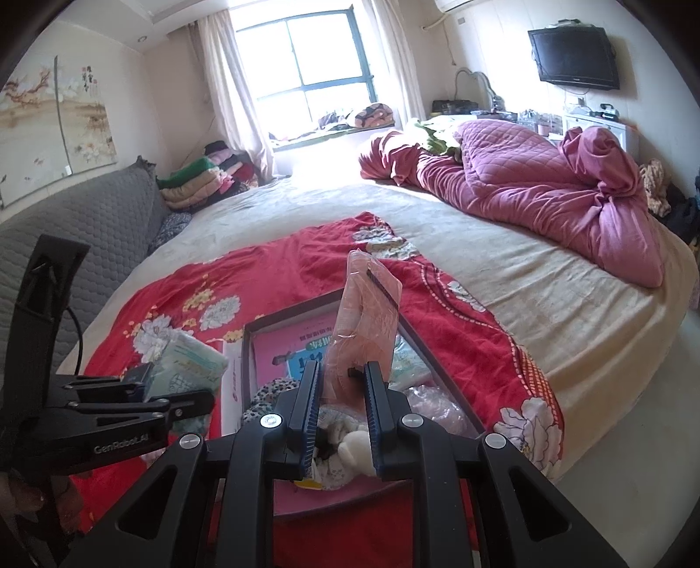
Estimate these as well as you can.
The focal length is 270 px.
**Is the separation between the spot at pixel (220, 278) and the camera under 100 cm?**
yes

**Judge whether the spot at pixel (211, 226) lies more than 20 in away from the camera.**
yes

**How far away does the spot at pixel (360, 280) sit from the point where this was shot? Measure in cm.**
Roughly 15.8 cm.

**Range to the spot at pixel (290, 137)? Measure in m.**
2.761 m or so.

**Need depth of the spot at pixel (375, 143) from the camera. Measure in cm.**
It's about 102.3 cm away.

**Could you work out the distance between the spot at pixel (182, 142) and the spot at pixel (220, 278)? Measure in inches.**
The distance is about 100.9 in.

